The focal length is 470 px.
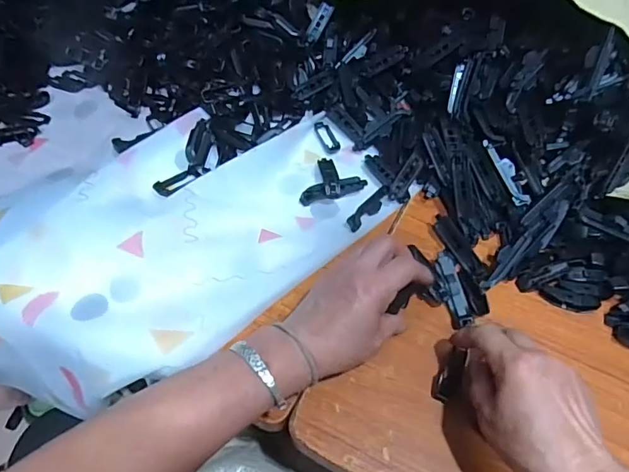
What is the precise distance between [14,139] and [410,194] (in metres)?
0.481

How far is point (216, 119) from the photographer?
561 millimetres

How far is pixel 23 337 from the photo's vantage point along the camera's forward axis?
440 millimetres

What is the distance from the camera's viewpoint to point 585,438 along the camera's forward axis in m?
0.294

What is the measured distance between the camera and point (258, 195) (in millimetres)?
515

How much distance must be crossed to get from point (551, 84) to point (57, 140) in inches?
22.42

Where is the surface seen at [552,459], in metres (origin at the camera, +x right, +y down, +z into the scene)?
(0.147, 0.138, 0.286)

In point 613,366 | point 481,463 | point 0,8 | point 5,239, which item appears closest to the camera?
point 481,463

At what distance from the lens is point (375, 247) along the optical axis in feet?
1.318

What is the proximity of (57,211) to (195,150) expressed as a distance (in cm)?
15.4

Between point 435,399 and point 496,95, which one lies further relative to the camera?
point 496,95

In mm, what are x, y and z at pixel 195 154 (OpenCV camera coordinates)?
(-134, -92, 530)

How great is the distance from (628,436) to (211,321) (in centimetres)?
37.1

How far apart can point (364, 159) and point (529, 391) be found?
322mm

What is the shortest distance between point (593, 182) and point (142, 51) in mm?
571

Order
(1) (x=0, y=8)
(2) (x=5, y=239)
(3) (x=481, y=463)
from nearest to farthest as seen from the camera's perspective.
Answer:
(3) (x=481, y=463) → (2) (x=5, y=239) → (1) (x=0, y=8)

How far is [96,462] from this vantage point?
0.869ft

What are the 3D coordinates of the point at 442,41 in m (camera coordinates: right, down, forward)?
(0.142, -0.216, 0.514)

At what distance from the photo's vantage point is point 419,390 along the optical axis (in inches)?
16.15

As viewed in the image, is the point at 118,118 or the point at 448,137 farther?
the point at 118,118

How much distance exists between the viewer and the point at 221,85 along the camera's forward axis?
571 millimetres

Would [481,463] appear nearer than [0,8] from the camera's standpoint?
Yes

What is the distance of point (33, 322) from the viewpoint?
427 millimetres
